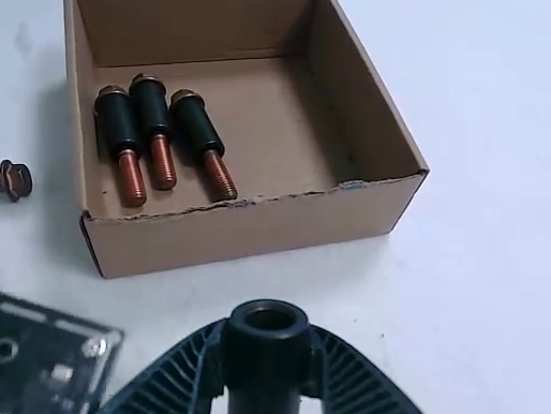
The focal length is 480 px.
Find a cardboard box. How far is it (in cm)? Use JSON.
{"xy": [256, 231], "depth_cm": 21.9}
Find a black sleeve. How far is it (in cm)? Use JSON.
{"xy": [266, 378], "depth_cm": 12.0}
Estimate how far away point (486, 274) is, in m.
0.256
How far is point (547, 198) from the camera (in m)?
0.291
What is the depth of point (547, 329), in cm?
24.2
